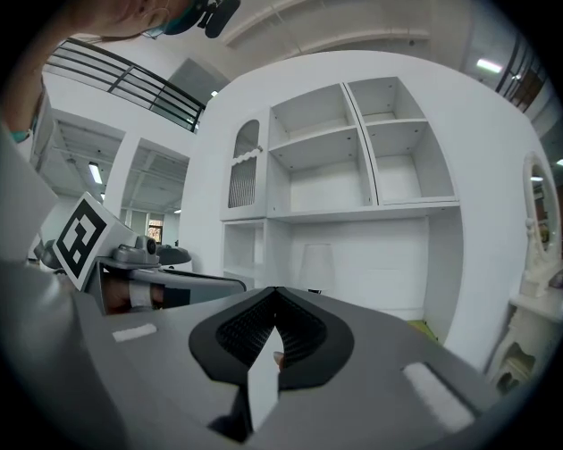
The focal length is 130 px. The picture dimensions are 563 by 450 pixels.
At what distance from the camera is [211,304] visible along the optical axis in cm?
6.6

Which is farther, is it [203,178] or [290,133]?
[203,178]

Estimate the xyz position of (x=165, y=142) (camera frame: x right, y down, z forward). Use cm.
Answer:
(-160.5, -114.8, 133.3)

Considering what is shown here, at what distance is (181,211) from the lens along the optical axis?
1.561m

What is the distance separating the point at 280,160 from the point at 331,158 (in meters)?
0.261

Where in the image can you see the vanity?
[531,311]

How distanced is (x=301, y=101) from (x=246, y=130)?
35.1 centimetres

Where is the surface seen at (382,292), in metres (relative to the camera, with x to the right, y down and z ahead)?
(0.467, 0.314, 0.510)

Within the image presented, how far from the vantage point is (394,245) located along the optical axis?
51.0 cm

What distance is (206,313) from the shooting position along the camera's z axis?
0.056 meters

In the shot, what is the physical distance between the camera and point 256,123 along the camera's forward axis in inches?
24.99

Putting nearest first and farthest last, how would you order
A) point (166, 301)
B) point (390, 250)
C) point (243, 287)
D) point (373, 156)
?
1. point (166, 301)
2. point (243, 287)
3. point (373, 156)
4. point (390, 250)

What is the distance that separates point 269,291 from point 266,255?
451 millimetres

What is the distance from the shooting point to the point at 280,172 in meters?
0.669

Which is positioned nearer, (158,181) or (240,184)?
(240,184)

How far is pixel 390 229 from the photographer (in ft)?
1.728

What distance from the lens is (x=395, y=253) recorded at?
1.655 feet

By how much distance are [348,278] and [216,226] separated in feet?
3.453
